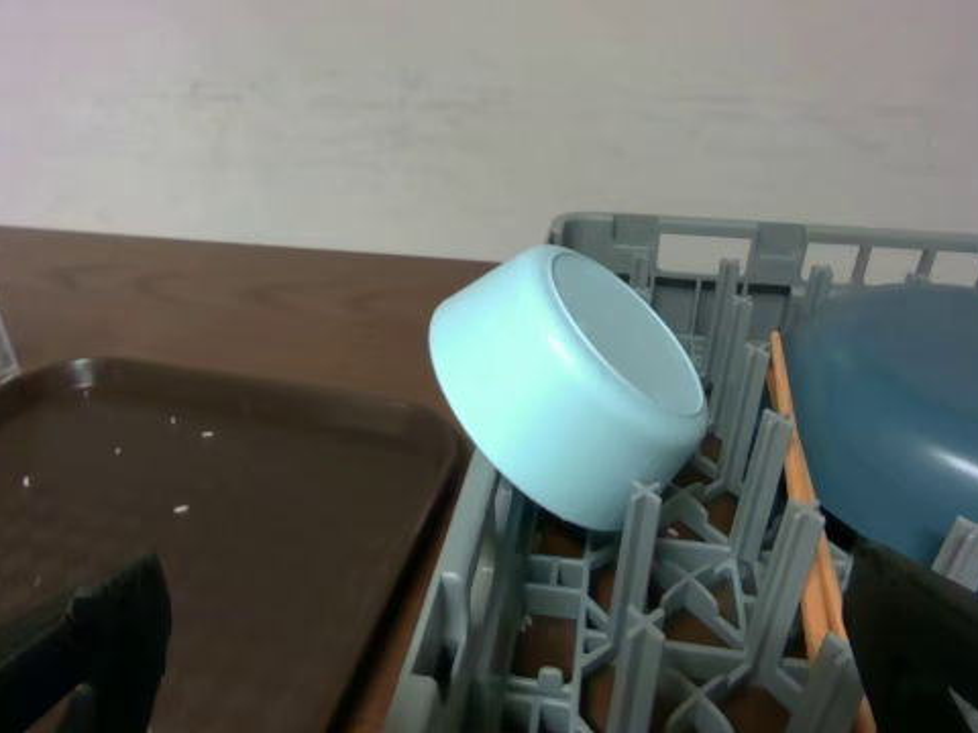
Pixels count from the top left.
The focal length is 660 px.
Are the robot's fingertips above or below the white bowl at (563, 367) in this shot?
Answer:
below
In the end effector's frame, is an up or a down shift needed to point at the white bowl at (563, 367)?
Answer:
down
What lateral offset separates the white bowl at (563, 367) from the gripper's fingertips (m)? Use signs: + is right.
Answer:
0.017
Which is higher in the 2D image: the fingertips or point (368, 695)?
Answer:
the fingertips
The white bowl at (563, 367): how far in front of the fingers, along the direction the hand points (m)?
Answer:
0.127
